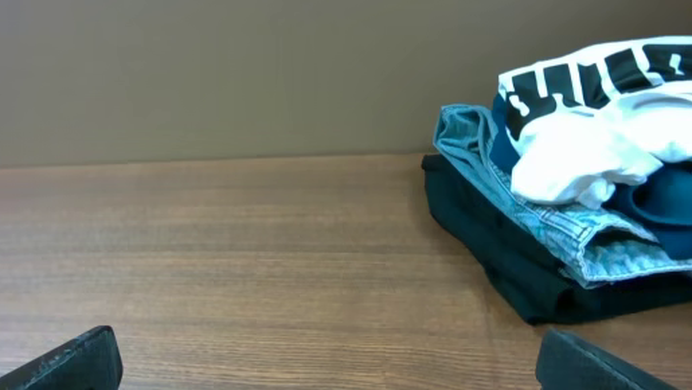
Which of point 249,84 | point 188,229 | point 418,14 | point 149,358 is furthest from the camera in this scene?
point 249,84

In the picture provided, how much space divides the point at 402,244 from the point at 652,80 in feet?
0.84

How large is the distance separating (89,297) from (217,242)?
0.12 metres

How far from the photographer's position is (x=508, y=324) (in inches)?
12.98

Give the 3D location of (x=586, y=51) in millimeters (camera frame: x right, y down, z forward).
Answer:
(230, -137, 416)

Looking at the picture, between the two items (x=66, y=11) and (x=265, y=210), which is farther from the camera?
(x=66, y=11)

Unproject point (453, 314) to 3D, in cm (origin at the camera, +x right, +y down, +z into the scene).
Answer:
(8.4, 9.3, 34.3)

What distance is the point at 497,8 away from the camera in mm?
507

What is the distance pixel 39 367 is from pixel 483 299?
331 millimetres

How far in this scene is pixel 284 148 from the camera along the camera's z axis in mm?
629

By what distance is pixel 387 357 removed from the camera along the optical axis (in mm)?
311

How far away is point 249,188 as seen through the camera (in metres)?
0.56

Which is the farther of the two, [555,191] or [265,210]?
[265,210]

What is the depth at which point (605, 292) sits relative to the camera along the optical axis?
1.052ft

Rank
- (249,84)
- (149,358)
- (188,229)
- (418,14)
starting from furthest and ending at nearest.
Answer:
(249,84)
(418,14)
(188,229)
(149,358)

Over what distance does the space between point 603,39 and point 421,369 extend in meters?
0.45

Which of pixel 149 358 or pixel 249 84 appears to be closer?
pixel 149 358

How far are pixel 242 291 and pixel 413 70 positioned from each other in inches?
13.60

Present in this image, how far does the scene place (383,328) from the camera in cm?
33.4

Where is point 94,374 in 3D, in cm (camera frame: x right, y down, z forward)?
(-4.9, 3.5, 8.4)

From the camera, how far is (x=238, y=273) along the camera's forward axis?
406mm

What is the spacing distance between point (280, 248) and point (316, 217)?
0.211 ft

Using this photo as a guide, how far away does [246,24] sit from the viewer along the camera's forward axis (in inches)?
21.23
